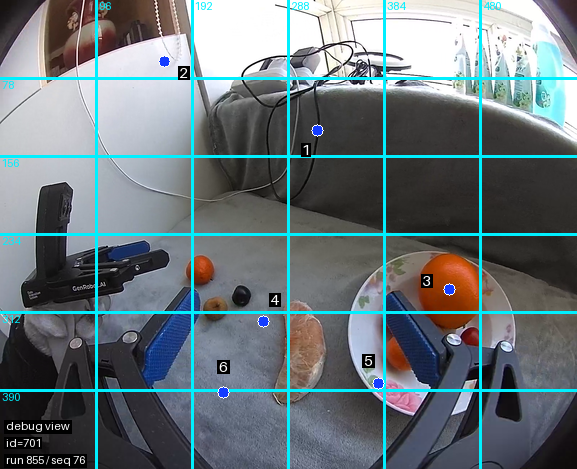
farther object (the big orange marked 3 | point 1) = point 1
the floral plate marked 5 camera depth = 13.2 centimeters
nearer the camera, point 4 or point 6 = point 6
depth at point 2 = 28.8 centimeters
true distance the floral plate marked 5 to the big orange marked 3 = 9.7 centimeters
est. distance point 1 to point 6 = 32.2 centimeters
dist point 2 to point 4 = 47.7 centimeters
